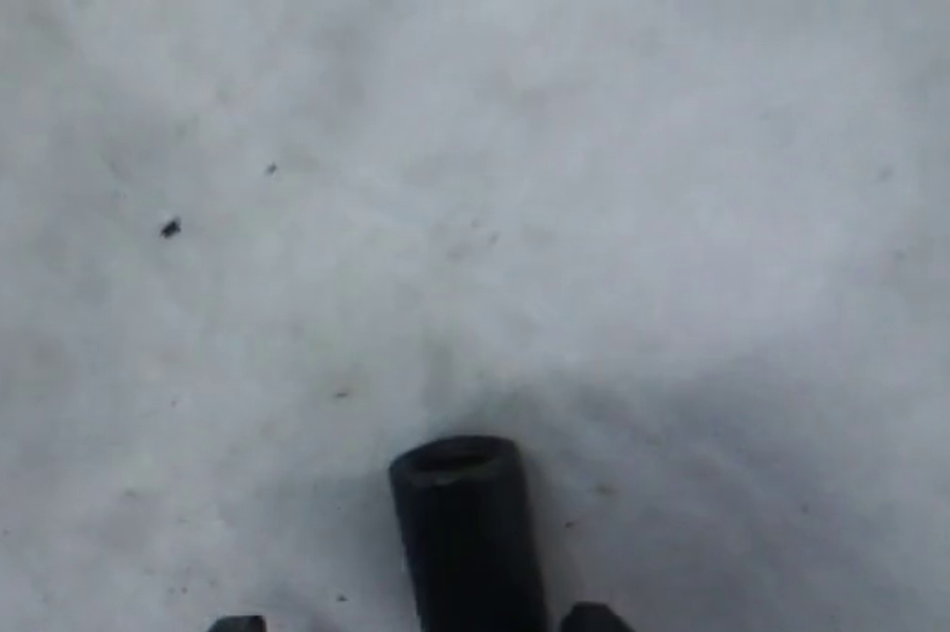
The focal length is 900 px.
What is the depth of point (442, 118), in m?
0.12
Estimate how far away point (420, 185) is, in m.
0.13
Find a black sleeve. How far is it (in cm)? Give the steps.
Location: (470, 568)
Endpoints: (413, 585), (540, 563)
Span in the image = sqrt((540 - 413)^2 + (585 - 563)^2) = 129 px
Actual span ≈ 1.8 cm
Depth = focal length * actual span / span in the image = 900 * 1.8 / 129 = 12.6 cm
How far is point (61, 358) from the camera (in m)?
0.14
